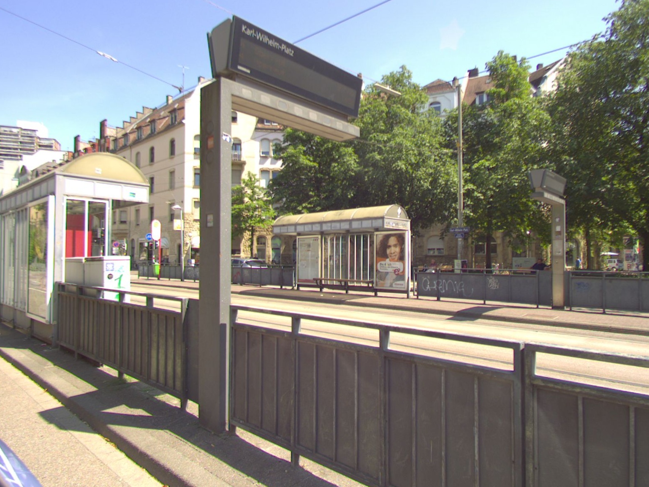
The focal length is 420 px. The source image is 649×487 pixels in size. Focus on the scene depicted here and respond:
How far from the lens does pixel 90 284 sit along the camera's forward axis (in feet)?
17.9

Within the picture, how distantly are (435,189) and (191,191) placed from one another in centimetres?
2926

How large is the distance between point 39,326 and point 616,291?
1153 centimetres

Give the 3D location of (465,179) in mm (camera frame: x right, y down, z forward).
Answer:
(8519, -3750, 25296)

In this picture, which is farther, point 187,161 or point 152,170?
point 152,170

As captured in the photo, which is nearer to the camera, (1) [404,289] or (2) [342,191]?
(1) [404,289]

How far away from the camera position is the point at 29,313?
6819 millimetres

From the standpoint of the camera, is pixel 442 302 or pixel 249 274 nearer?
pixel 442 302

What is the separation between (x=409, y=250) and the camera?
1336 centimetres

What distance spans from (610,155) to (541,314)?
1102 cm

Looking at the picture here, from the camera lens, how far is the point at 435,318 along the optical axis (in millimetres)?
10069

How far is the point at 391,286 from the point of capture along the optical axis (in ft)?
44.8

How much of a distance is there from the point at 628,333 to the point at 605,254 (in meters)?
39.6

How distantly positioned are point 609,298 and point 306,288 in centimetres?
1007

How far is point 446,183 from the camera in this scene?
22.4 meters

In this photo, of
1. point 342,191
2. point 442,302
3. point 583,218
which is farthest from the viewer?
point 342,191

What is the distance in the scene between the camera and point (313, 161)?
29406 millimetres

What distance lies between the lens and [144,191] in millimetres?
7282

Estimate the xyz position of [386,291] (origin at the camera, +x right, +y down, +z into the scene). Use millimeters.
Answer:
(2077, 1543, 13885)

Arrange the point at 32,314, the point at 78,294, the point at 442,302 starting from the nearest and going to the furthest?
the point at 78,294 < the point at 32,314 < the point at 442,302

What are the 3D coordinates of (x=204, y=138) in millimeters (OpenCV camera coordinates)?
(-956, -813, 3386)

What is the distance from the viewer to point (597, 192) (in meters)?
18.7

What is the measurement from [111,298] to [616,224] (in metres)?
20.9
